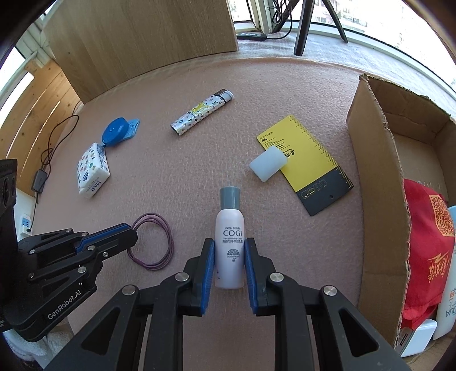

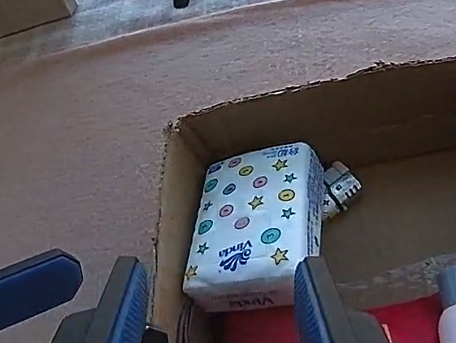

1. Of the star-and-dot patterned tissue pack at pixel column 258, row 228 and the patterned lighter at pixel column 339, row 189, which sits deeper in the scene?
The patterned lighter
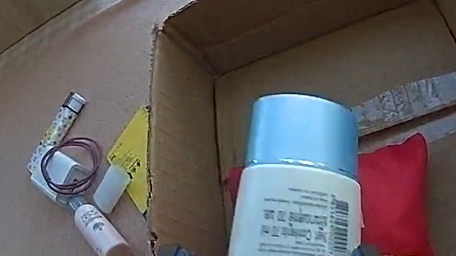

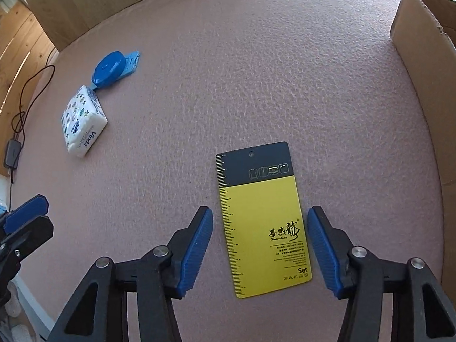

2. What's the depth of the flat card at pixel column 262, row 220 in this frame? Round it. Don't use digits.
Five inches
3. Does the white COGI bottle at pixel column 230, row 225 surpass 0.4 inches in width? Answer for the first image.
Yep
